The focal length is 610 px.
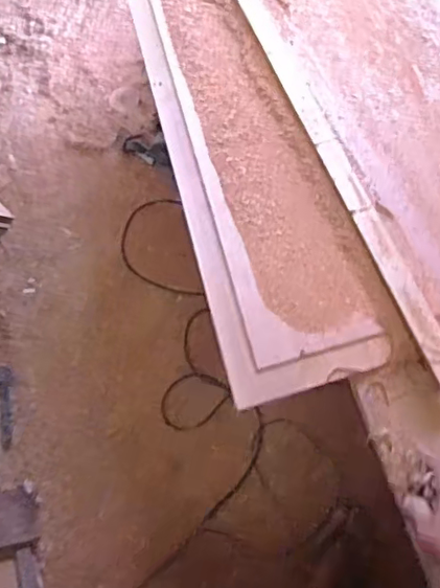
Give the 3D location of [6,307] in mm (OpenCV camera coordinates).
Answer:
(-564, 21, 1749)

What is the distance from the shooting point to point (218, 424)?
60.93 inches

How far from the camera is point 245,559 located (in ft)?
4.901

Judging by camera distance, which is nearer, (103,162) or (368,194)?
(368,194)

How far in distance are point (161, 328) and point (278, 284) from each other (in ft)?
2.662

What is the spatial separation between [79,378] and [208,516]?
1.552ft

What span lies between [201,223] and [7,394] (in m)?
0.965

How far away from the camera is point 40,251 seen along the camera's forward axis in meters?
1.797

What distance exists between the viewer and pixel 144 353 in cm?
165.0

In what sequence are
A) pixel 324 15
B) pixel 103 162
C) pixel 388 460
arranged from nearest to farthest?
pixel 388 460 < pixel 324 15 < pixel 103 162

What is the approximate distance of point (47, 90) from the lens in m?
1.972

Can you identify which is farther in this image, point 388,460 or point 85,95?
point 85,95

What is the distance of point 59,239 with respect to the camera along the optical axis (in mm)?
1802

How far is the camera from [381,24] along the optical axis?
105.6 centimetres

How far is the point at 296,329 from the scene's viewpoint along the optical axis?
33.69 inches

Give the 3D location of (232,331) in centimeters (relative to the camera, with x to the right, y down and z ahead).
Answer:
(2.1, 4.6, 86.8)

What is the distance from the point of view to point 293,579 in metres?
1.445

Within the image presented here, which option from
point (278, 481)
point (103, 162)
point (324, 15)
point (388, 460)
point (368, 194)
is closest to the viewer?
point (388, 460)

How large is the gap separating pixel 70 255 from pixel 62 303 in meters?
0.136

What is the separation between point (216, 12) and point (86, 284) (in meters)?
0.897

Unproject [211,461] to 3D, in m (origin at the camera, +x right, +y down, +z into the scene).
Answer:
(-0.011, 0.388, 1.544)

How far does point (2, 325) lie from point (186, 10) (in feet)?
3.338

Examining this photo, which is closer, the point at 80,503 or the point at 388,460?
the point at 388,460
